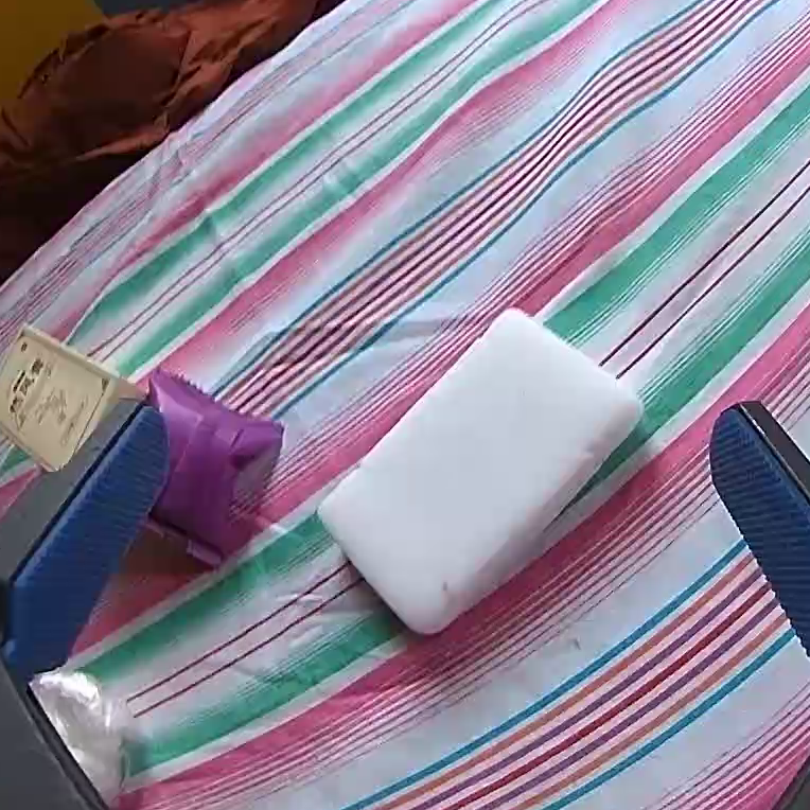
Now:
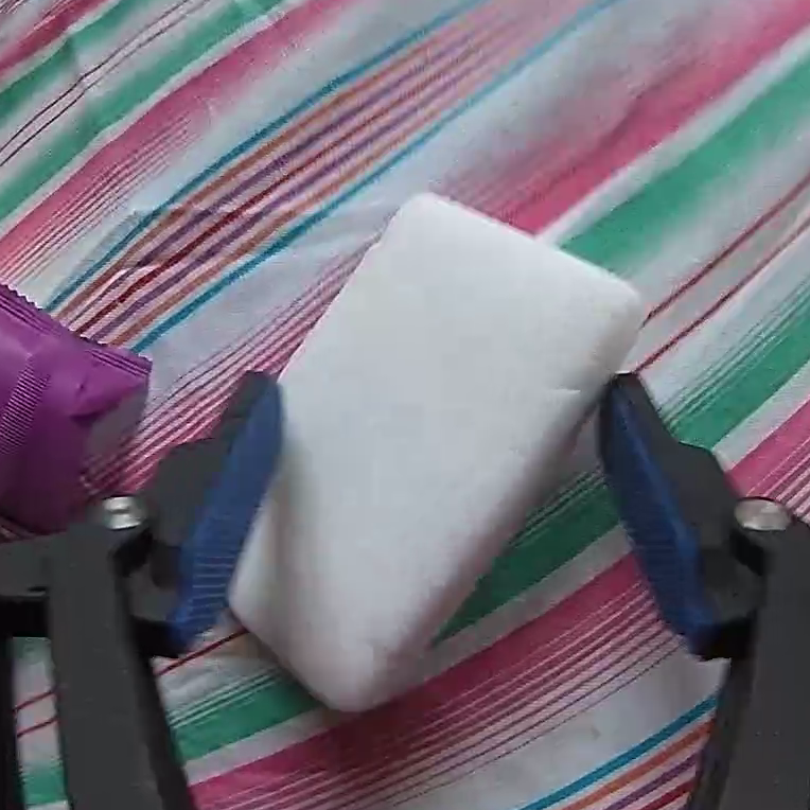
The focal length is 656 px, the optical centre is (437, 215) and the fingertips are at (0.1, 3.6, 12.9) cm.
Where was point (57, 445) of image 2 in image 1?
[219, 480]
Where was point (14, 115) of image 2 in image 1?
[169, 271]
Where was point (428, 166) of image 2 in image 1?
[464, 288]
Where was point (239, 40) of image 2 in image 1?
[333, 214]
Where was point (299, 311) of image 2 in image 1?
[386, 385]
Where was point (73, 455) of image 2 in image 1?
[230, 487]
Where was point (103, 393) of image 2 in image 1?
[252, 444]
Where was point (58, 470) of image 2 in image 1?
[220, 496]
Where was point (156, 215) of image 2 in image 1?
[284, 333]
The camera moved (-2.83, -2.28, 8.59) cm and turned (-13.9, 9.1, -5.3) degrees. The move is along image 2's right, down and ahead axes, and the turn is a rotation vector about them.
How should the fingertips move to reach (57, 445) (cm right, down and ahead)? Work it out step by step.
Same point in image 1: (219, 480)
Lens distortion: noticeable, but triangulation still works here
Without the rotation = (219, 480) rotated by (13.9, -9.1, 5.3) degrees = (97, 294)
Parallax in y = 294 - 445 = -151 px
Pixels from centre = 294 - 215 = 79 px
Depth = (focal length * move down - pixels from centre * move ahead) / parallax = (656 * (-2.28) - 79 * 8.59) / (-151) = (-1495.68 - 678.61) / (-151) = -2174.29 / (-151) = 14.4 cm
Right of the camera ≈ -10.0 cm
Down from the camera ≈ 6.1 cm
Offset = (right, down, depth) - fingertips = (-10.0, 6.1, 14.4) - (0.1, 3.6, 12.9) = (-10.1, 2.5, 1.5) cm
Would closing now pinch that exact spot? no
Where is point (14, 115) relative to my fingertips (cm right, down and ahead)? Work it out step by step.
Same point in image 1: (169, 271)
Lens distortion: too large to triangulate
Depth by eye ≈ 21.0 cm
Right of the camera ≈ -16.2 cm
Down from the camera ≈ -3.8 cm
Offset = (right, down, depth) - fingertips = (-16.2, -3.8, 21.0) - (0.1, 3.6, 12.9) = (-16.3, -7.4, 8.1) cm
Would closing now pinch that exact spot? no
